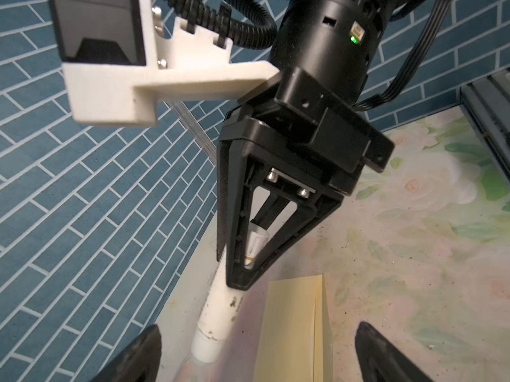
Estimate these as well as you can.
**Question:** Teleop check — nudging the hand 2 cm forward, would it still be short of the white tube at pixel (x=223, y=303)? Yes or no?
**Answer:** Yes

**Question:** In the left-right direction, how far is the white tube at pixel (x=223, y=303) from the fingers?
**Answer:** 2.0 cm left

